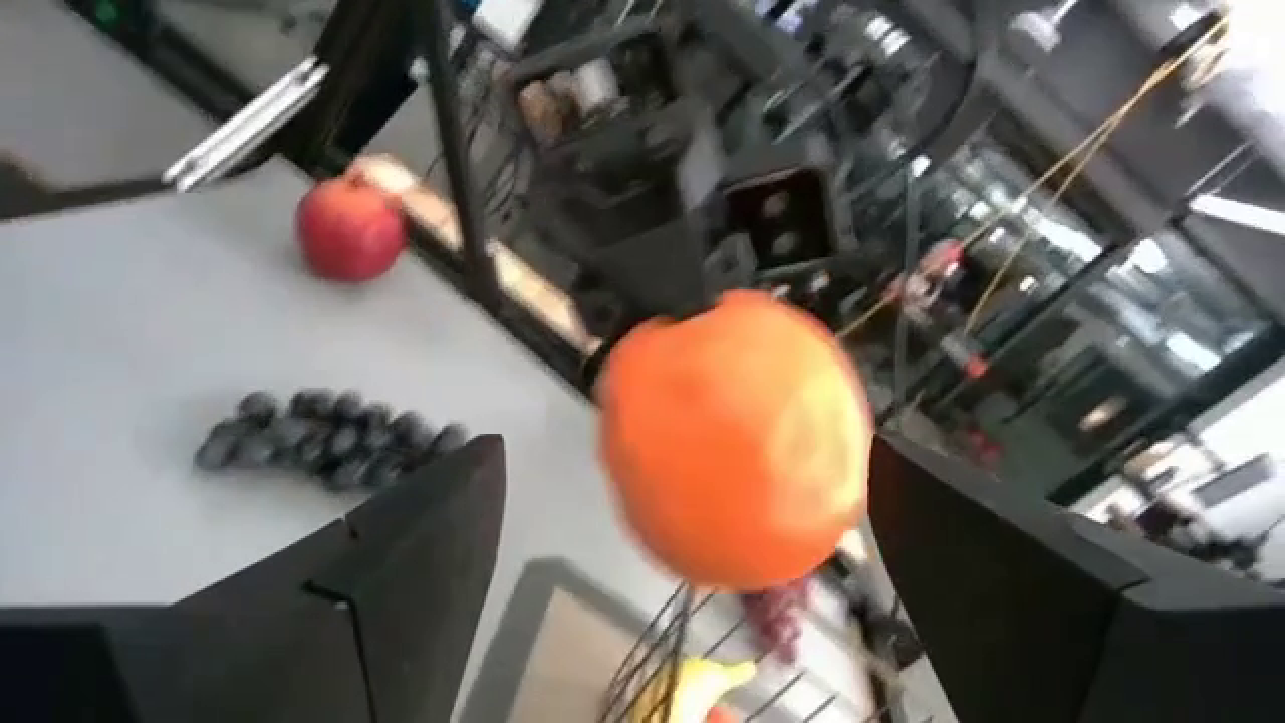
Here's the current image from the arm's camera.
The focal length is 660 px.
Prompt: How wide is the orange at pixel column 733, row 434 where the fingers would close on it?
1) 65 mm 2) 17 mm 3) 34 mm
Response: 1

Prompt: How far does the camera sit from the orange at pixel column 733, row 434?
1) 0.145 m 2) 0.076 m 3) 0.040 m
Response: 1

